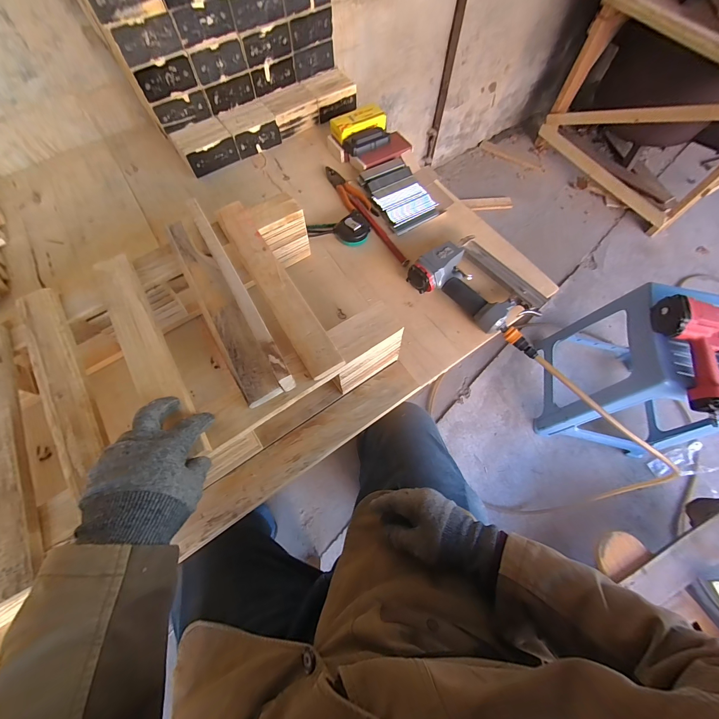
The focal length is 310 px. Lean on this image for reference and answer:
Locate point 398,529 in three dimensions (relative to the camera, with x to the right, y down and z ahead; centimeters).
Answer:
(5.4, 23.1, 42.4)

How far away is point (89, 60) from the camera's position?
69.5 cm

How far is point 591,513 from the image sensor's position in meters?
1.02

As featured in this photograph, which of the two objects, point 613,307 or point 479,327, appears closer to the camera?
point 479,327

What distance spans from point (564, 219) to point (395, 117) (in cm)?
86.6

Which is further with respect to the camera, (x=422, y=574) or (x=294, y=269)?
(x=294, y=269)

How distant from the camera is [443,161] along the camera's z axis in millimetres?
1576

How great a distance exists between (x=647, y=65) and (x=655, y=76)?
2.11 inches

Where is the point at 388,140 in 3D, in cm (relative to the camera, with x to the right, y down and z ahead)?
(7.0, -52.5, 74.7)

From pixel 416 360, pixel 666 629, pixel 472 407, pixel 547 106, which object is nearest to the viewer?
pixel 666 629

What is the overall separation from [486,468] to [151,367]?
102.8cm

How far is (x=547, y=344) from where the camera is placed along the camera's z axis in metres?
1.15

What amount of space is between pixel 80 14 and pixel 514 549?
4.070ft

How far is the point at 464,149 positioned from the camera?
157.2cm

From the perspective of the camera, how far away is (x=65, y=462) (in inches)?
13.83

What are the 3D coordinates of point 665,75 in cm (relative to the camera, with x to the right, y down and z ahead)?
(113.5, -105.3, 115.4)

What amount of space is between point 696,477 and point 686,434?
0.14 meters

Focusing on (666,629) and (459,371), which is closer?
(666,629)

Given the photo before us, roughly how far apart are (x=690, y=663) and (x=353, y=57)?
1.45 m

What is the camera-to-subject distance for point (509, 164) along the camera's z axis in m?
1.56

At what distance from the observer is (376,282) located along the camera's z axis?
629 mm

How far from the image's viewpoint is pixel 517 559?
368 mm

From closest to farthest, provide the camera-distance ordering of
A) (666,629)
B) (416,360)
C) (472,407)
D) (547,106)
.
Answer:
(666,629), (416,360), (472,407), (547,106)
